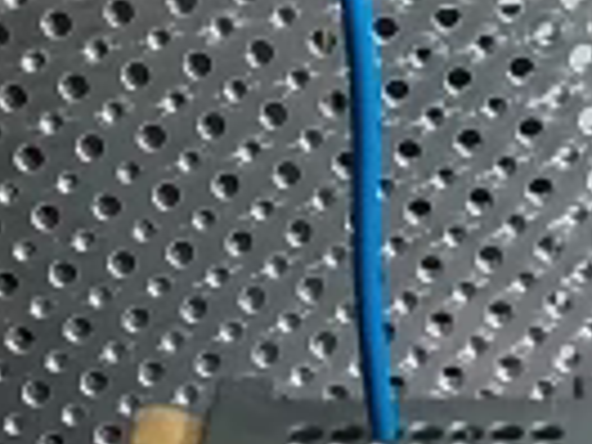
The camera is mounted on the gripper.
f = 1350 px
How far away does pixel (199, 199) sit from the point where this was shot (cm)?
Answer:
Approx. 44.3 cm
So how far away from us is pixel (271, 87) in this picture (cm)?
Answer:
Approx. 43.0 cm
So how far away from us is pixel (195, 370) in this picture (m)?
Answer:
Approx. 0.460 m
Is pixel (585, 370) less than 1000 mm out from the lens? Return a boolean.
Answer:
True
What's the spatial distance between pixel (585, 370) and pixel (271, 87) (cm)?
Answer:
Approx. 14.2 cm
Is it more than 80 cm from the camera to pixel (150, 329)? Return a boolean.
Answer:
False
